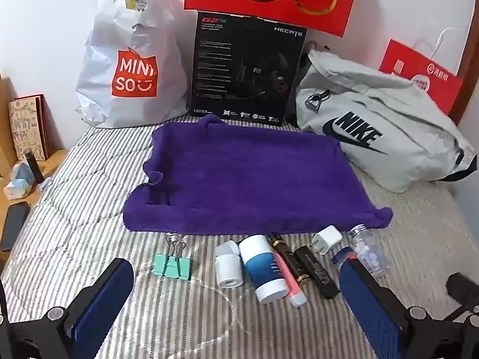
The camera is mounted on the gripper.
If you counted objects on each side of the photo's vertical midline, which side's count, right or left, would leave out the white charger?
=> Left
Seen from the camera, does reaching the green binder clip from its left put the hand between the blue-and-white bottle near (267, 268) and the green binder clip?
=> No
